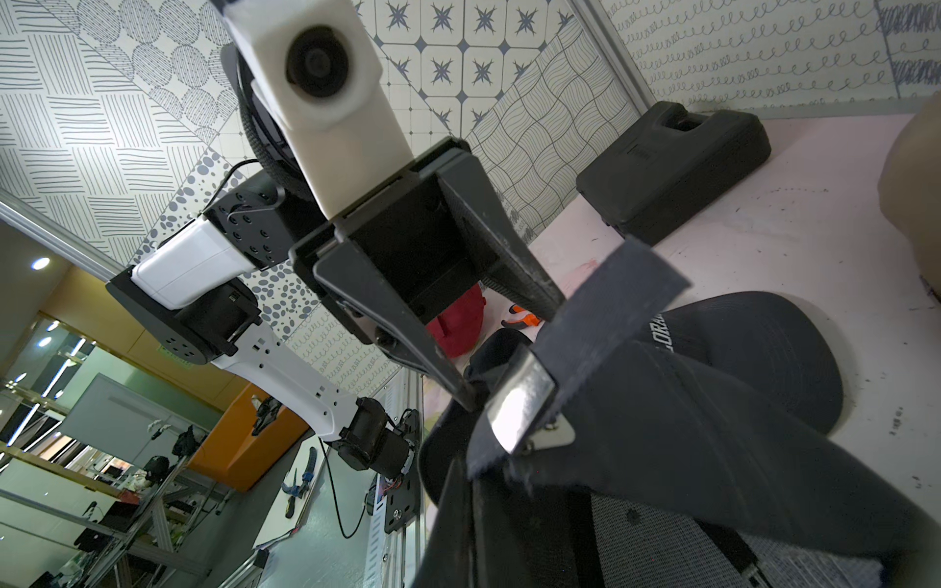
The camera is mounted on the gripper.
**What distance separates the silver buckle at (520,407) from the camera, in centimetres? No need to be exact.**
8

